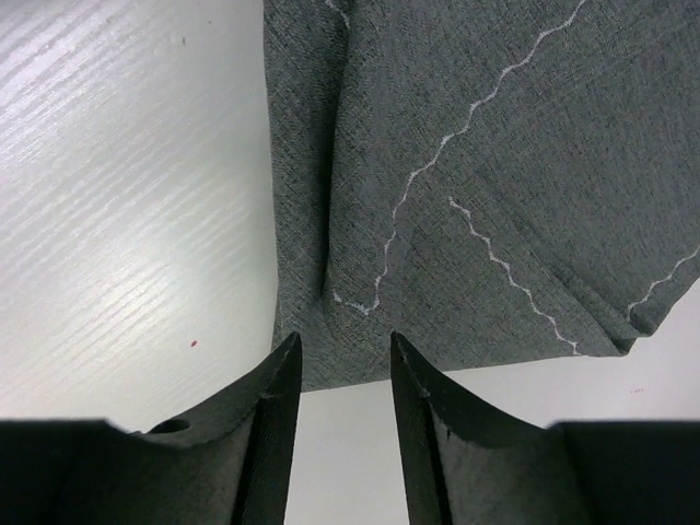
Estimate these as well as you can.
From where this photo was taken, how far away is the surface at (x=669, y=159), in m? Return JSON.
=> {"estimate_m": 0.261}
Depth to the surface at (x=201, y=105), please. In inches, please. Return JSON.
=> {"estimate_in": 6.9}
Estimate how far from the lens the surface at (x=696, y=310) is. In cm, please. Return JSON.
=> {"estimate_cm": 33.4}
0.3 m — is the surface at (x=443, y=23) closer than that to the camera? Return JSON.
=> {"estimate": true}
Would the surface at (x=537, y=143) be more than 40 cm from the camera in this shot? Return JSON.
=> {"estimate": false}
